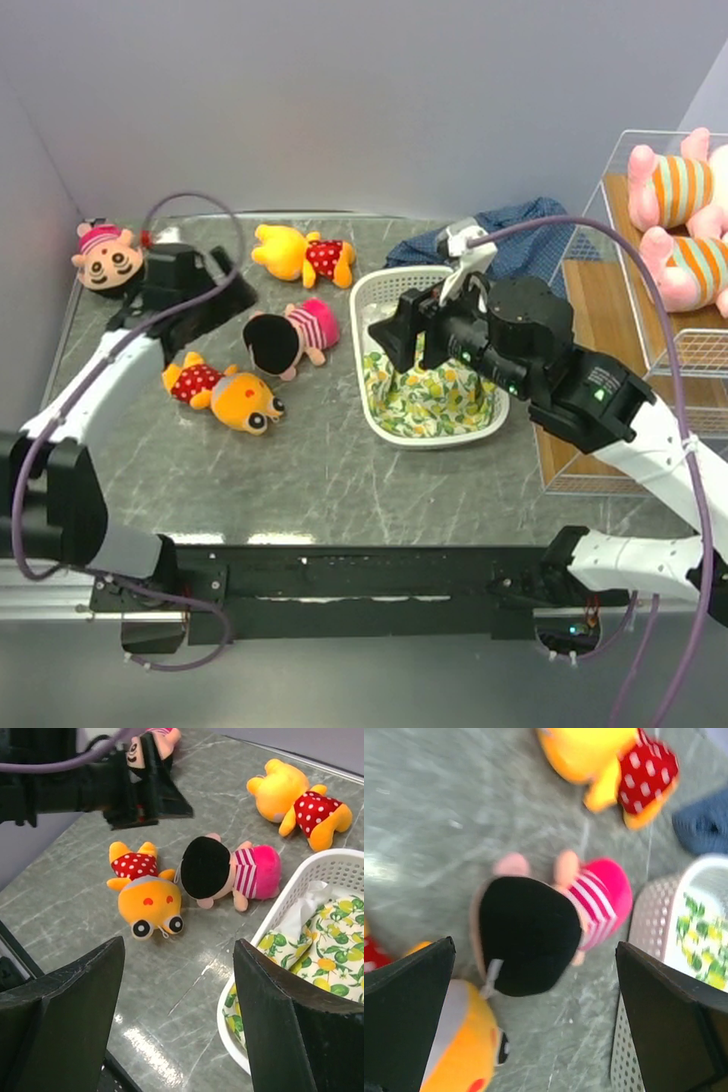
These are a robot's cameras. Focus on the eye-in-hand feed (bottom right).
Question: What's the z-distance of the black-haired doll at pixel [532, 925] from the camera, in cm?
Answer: 22.3 cm

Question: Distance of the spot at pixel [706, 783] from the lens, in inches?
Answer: 18.0 in

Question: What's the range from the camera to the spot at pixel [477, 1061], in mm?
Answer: 221 mm

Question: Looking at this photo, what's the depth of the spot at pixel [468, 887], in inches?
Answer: 11.5 in

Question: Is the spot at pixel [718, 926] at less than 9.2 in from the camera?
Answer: No

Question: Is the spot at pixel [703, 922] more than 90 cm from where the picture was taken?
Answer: No

